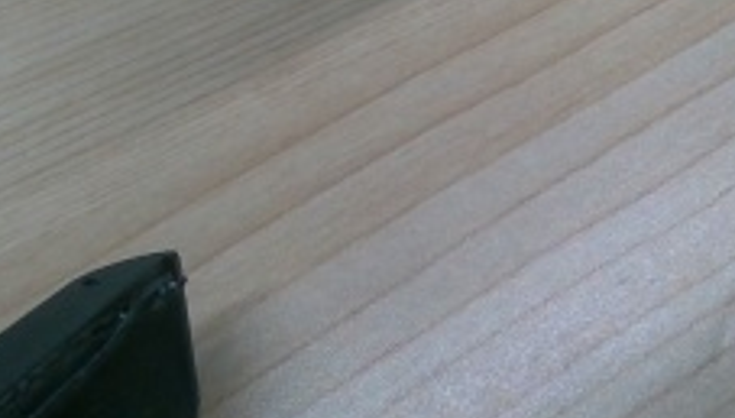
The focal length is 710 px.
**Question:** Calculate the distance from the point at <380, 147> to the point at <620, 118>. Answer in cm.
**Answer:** roughly 4 centimeters

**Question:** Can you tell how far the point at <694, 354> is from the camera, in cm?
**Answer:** Roughly 10 centimeters from the viewpoint.

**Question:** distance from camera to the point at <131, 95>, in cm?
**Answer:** 13 centimeters from the camera.

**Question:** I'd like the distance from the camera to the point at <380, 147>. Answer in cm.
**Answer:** Maybe 12 centimeters.

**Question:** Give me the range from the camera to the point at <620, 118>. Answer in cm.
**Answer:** About 12 centimeters.

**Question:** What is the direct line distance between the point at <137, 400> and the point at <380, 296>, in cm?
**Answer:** They're about 4 centimeters apart.

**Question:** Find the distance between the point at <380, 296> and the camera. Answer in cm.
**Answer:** I'd estimate 11 centimeters.

